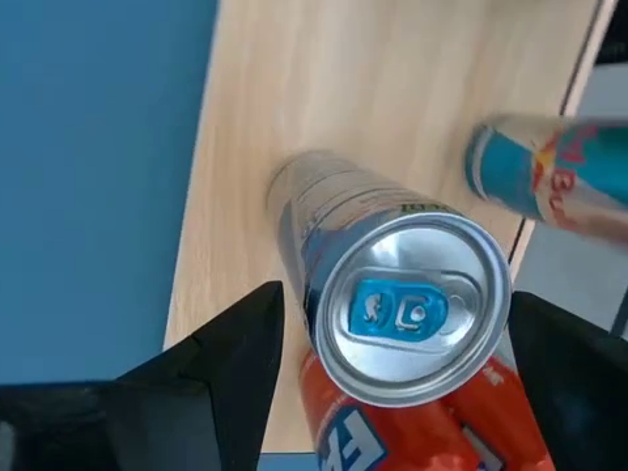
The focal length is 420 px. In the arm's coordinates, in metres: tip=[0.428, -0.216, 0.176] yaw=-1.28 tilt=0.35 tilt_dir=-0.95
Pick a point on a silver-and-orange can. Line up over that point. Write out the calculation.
Silver-and-orange can: at (408, 308)
Where the gripper would land: (403, 308)
Error right in the image ~ -0.001 m
Error up in the image ~ 0.002 m
Image right, in the arm's axes = (cos(yaw), sin(yaw)) = (cos(-1.28), sin(-1.28)) = (0.287, -0.958)
Image up, in the arm's axes = (-sin(yaw), cos(yaw)) = (0.958, 0.287)
Move = error right * image right + error up * image up = -0.001 * (0.287, -0.958) + 0.002 * (0.958, 0.287) = (0.002, 0.002) m
New position = tip + move = (0.428, -0.216) + (0.002, 0.002) = (0.430, -0.214) m
Length of the move = sqrt(0.002**2 + 0.002**2) = 0.003 m
Lined up to begin with (within 0.02 m)? 0.003 < 0.02, so yes
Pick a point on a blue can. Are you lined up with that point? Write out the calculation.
Blue can: at (606, 177)
Where the gripper would land: (403, 308)
Error right in the image ~ 0.089 m
Error up in the image ~ 0.029 m
Image right, in the arm's axes = (cos(yaw), sin(yaw)) = (cos(-1.28), sin(-1.28)) = (0.287, -0.958)
Image up, in the arm's axes = (-sin(yaw), cos(yaw)) = (0.958, 0.287)
Move = error right * image right + error up * image up = 0.089 * (0.287, -0.958) + 0.029 * (0.958, 0.287) = (0.053, -0.077) m
New position = tip + move = (0.428, -0.216) + (0.053, -0.077) = (0.481, -0.293) m
Length of the move = sqrt(0.053**2 + (-0.077)**2) = 0.093 m
Lined up (within 0.02 m)? 0.093 >= 0.02, so no
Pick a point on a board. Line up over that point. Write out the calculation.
Board: at (331, 90)
Where the gripper would land: (403, 308)
Error right in the image ~ 0.015 m (measured in the arm's xy plane; from this camera angle, the point appears left of the landing spot)
Error up in the image ~ 0.062 m
Image right, in the arm's axes = (cos(yaw), sin(yaw)) = (cos(-1.28), sin(-1.28)) = (0.287, -0.958)
Image up, in the arm's axes = (-sin(yaw), cos(yaw)) = (0.958, 0.287)
Move = error right * image right + error up * image up = 0.015 * (0.287, -0.958) + 0.062 * (0.958, 0.287) = (0.064, 0.003) m
New position = tip + move = (0.428, -0.216) + (0.064, 0.003) = (0.492, -0.213) m
Length of the move = sqrt(0.064**2 + 0.003**2) = 0.064 m
Lined up to begin with (within 0.02 m)? 0.064 >= 0.02, so no
